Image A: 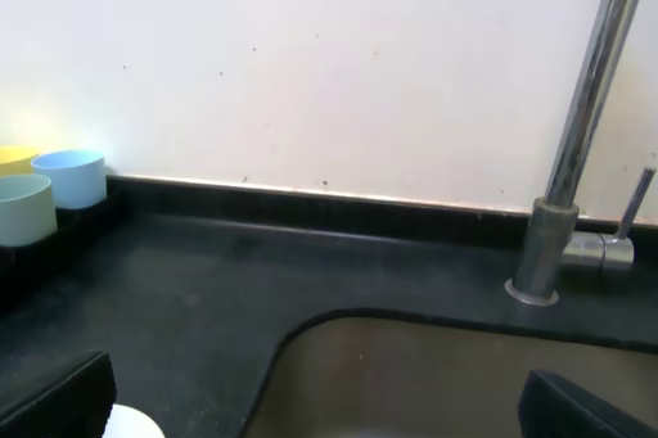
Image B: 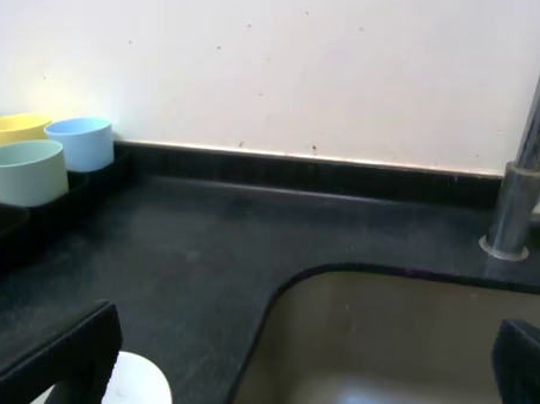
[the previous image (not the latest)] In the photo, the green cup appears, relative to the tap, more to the left.
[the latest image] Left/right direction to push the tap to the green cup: left.
